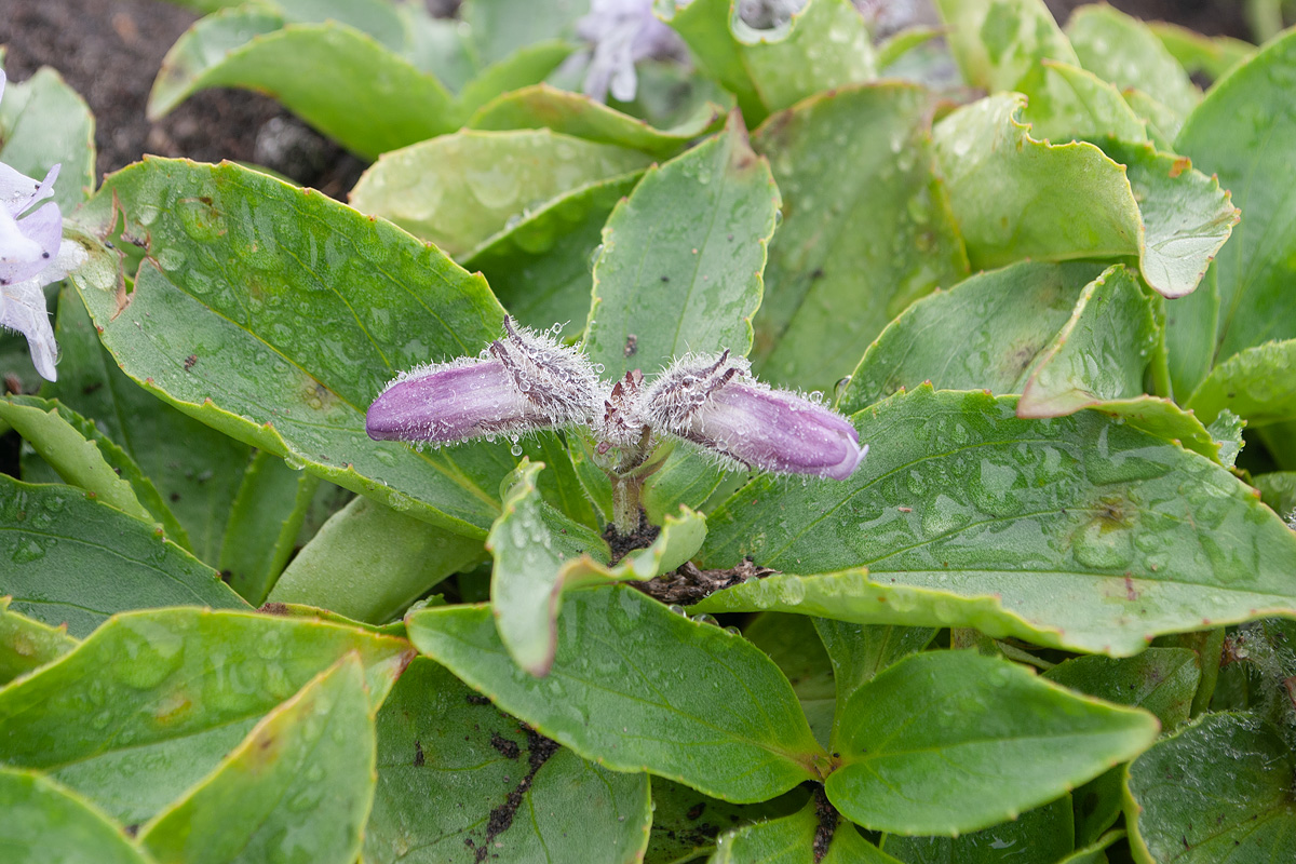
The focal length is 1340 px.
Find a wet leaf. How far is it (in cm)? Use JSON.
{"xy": [293, 326], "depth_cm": 13.9}
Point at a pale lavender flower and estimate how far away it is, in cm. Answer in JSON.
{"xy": [490, 393], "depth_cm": 12.5}
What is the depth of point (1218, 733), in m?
0.131
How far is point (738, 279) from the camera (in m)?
0.142
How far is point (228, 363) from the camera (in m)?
0.137
